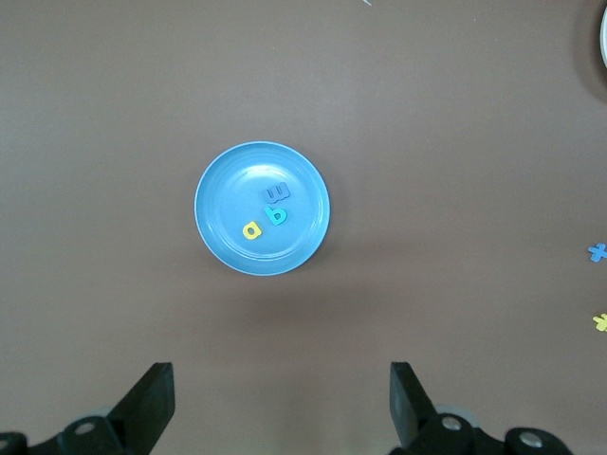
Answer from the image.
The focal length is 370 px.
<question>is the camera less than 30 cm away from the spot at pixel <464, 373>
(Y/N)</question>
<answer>N</answer>
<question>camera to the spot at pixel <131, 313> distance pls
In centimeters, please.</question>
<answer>59.0 cm</answer>
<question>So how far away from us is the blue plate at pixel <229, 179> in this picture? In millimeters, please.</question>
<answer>544 mm</answer>
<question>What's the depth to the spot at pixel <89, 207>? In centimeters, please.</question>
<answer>56.0 cm</answer>
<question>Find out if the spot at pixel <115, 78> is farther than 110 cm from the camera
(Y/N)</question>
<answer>N</answer>
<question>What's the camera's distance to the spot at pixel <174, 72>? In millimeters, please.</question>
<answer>525 mm</answer>
